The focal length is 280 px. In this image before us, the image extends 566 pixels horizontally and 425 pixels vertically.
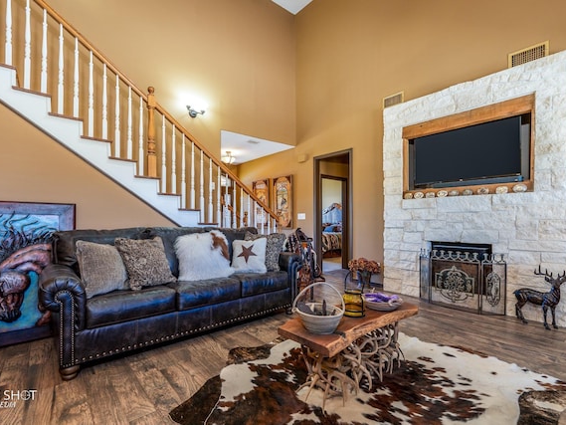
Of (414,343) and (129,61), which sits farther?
(129,61)

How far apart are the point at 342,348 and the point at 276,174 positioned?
5.58 metres

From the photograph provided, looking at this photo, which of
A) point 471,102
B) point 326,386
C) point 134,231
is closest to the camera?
point 326,386

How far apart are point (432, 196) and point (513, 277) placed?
1.28 m

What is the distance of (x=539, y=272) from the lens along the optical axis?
122 inches

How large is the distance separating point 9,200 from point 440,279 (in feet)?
15.8

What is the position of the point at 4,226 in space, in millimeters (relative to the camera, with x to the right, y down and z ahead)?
(-2489, 124, 2458)

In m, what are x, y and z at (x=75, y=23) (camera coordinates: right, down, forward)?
(-2.75, -2.49, 3.66)

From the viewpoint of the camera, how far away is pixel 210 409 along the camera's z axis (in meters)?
1.58

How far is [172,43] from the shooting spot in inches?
179

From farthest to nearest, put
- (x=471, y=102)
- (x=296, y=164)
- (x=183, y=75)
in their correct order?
1. (x=296, y=164)
2. (x=183, y=75)
3. (x=471, y=102)

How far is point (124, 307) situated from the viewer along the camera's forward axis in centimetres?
210

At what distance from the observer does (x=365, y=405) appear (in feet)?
5.37

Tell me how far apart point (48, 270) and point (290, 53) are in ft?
19.8

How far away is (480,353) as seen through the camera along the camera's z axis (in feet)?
7.56

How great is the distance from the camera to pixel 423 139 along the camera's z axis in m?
4.07

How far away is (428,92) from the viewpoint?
4.15m

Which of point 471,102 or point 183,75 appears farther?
point 183,75

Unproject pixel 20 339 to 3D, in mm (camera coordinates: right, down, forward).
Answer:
(-2307, 1117, 2421)

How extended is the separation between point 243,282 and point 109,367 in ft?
4.08

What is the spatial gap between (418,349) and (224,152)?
18.7ft

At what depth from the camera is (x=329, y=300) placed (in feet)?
12.2

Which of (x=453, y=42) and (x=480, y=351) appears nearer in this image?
(x=480, y=351)
